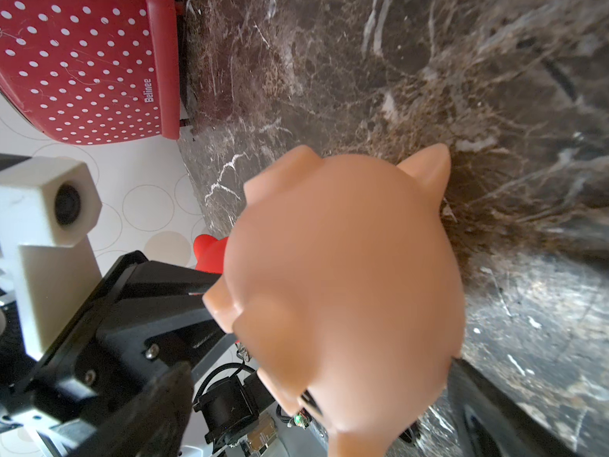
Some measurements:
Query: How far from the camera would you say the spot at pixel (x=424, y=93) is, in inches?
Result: Around 4.6 in
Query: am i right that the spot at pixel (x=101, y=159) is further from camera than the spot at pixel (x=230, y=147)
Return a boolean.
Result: True
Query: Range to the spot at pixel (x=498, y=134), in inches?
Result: Around 3.9 in
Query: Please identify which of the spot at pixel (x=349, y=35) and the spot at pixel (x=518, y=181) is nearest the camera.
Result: The spot at pixel (x=518, y=181)
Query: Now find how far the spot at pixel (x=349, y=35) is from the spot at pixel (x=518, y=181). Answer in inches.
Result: Around 4.3 in
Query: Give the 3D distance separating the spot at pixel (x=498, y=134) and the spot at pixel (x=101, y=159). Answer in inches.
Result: Around 28.6 in
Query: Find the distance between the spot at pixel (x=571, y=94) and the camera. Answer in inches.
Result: Around 3.1 in
